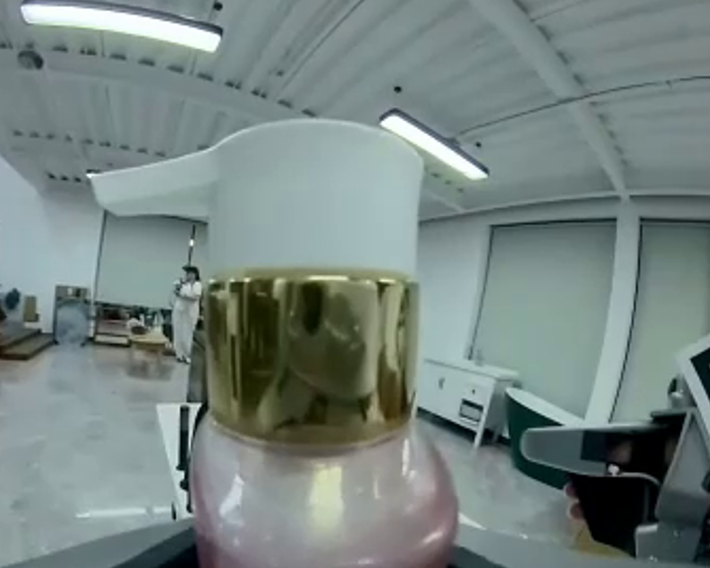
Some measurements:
Pixel (140, 261) — depth? [meters] Number only. -> 4.40
Please tell me the depth of pixel (403, 126) as seen from the camera. [meters] Number only. -> 2.42
How far is pixel (513, 162) from where the picture was taken? [meters] Number only. -> 3.23
Of pixel (471, 444) and pixel (41, 312), which sits deeper in the scene? -> pixel (41, 312)
